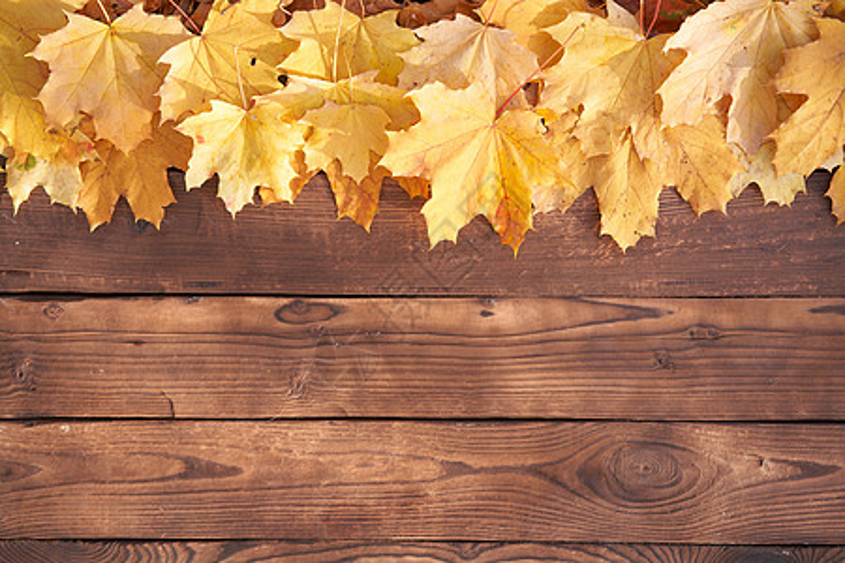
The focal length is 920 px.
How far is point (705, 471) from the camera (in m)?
0.791
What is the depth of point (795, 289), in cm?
77.8
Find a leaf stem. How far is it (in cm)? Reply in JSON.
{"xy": [536, 72], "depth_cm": 68.3}
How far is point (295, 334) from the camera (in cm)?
78.7
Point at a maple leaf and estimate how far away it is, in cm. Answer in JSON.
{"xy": [474, 160], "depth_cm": 70.4}
